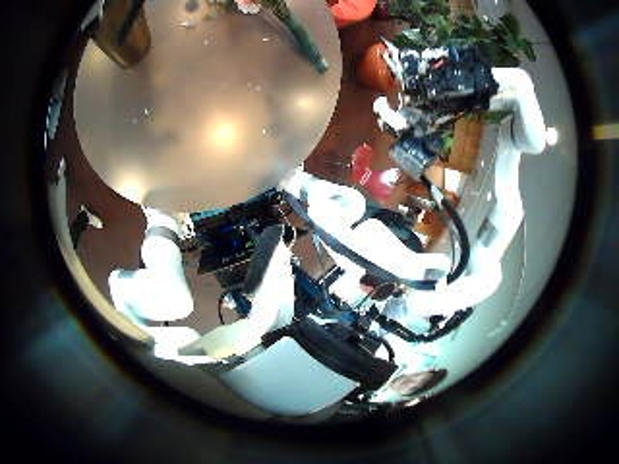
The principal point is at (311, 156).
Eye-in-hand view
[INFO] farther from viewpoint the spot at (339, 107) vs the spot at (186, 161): the spot at (339, 107)
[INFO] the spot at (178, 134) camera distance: 25 cm
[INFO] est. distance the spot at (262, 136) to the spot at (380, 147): 280 cm
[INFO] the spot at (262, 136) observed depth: 39 cm
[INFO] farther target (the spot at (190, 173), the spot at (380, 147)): the spot at (380, 147)
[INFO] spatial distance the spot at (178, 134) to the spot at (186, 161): 6 cm
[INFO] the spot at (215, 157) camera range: 32 cm
